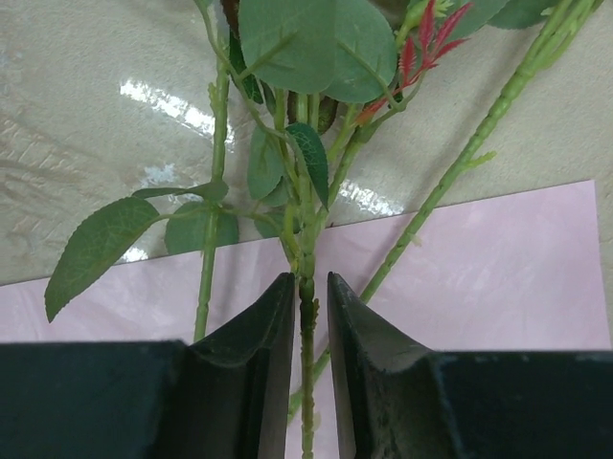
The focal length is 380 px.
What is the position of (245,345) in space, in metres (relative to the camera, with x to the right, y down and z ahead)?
(-0.014, 0.023, 0.077)

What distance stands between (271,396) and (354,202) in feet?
0.388

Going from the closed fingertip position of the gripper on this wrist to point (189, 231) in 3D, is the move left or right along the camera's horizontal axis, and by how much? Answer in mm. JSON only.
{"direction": "left", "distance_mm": 55}

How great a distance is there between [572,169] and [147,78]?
0.651 ft

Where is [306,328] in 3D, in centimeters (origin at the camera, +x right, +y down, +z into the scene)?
(-0.3, 3.7, 15.0)

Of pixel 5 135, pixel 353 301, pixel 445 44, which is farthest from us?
pixel 5 135

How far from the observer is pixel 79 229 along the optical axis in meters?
0.129

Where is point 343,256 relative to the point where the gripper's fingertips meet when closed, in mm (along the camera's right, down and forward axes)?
(15, -8, 27)

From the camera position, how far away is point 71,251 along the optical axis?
126 millimetres

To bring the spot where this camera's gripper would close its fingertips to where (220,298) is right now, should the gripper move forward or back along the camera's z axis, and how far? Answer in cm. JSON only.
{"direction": "forward", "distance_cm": 2.8}

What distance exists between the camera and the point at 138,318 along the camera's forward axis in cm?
17.8

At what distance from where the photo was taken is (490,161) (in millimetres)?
173

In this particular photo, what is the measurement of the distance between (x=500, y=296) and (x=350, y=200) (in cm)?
8.7

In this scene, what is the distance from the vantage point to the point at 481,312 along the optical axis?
0.597ft

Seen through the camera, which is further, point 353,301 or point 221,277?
point 221,277

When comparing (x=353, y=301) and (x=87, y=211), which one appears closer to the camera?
(x=353, y=301)

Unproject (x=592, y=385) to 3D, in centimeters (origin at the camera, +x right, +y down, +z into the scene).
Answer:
(2.4, 1.3, 3.2)

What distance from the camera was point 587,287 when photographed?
0.596 feet

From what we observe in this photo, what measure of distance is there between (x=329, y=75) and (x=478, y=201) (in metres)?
0.097

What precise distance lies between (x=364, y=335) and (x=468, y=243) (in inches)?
4.47

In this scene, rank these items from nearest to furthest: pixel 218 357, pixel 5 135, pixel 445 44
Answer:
1. pixel 218 357
2. pixel 445 44
3. pixel 5 135

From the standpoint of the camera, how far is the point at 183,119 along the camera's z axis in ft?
0.550

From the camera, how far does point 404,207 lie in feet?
0.574

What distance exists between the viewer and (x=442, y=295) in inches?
7.10

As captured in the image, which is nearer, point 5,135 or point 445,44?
point 445,44

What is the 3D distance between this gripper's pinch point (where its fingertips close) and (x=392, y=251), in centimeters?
4.6

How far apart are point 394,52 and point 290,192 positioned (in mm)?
65
